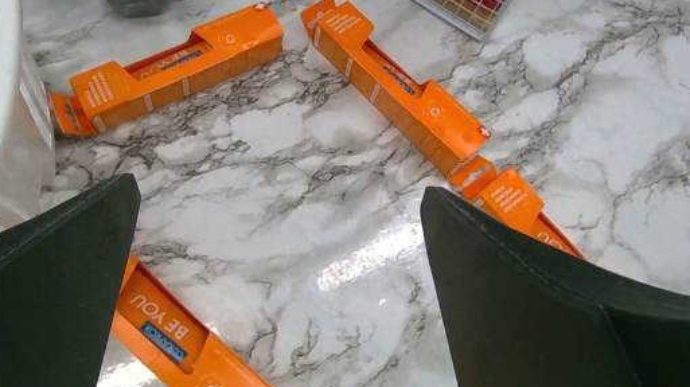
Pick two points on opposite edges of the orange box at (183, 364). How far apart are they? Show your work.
Physical size ≈ 3.7 cm
Opposite edges: (166, 383), (214, 333)
Size in pixels = √((214 − 166)² + (383 − 333)²) = 69 px
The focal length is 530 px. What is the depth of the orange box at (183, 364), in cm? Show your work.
Distance from the camera = focal length × physical size ÷ size in pixels = 530 × 3.7 ÷ 69 = 28.4 cm
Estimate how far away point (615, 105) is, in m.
0.450
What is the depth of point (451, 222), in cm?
12.1
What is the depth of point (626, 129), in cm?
43.9
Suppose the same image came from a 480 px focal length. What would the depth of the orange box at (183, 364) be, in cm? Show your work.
Distance from the camera = focal length × physical size ÷ size in pixels = 480 × 3.7 ÷ 69 = 25.7 cm
